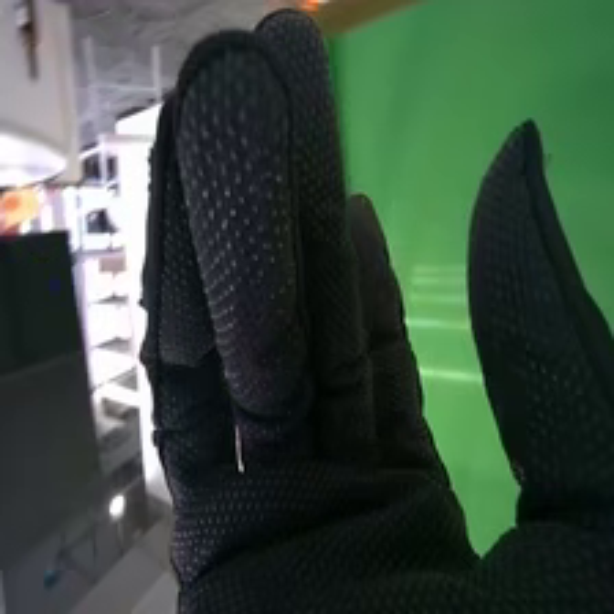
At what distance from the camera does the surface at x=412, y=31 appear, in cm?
107.3 cm.

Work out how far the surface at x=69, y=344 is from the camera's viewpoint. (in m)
0.661 m.

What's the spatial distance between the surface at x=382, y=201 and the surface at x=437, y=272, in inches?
9.7 in.

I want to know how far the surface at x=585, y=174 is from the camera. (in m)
0.860 m.

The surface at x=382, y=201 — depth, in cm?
116.7 cm.

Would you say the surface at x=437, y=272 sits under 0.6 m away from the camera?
No.

